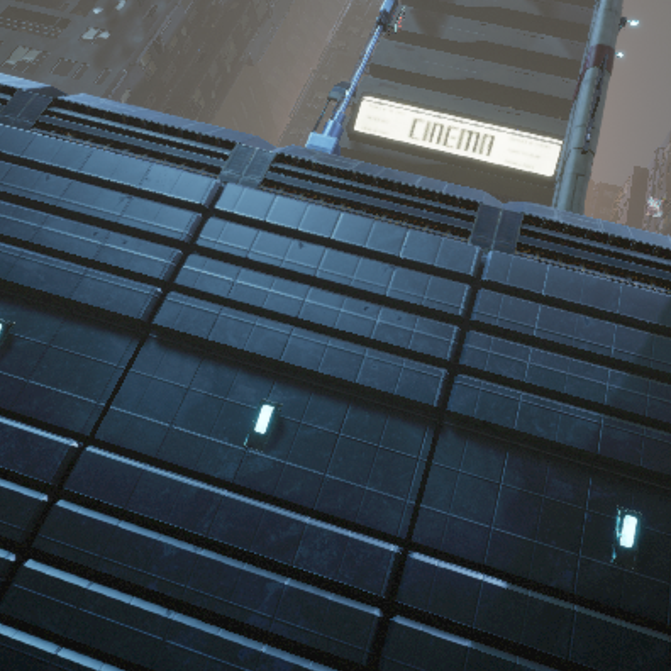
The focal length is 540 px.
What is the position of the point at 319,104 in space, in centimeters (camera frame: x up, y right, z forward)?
(2785, -170, 6376)

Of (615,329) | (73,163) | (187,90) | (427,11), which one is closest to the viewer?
(615,329)

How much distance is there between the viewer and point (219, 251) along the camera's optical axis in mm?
11604

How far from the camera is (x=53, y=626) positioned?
9416 millimetres

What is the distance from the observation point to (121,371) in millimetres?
11084

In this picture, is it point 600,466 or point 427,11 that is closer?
point 600,466

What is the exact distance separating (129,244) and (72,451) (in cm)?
420

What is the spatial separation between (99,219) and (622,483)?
1171 centimetres

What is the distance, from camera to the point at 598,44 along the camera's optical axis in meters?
16.2

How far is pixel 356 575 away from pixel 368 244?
20.2ft

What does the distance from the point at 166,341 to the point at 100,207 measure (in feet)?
11.7

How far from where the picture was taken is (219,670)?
888 centimetres

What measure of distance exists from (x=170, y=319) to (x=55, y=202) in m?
4.07

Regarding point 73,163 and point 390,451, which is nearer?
point 390,451

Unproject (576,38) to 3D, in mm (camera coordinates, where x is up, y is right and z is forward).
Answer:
(17584, 14251, 29193)

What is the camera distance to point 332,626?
350 inches

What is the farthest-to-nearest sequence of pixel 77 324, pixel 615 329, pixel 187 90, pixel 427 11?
pixel 187 90 → pixel 427 11 → pixel 77 324 → pixel 615 329

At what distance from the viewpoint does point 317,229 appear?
11.5 meters

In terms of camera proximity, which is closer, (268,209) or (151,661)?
(151,661)

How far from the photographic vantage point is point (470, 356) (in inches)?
399

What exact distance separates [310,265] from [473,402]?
169 inches

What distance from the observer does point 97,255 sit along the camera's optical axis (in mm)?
11871

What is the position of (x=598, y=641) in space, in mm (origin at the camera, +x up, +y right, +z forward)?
(-4698, 4100, 8288)
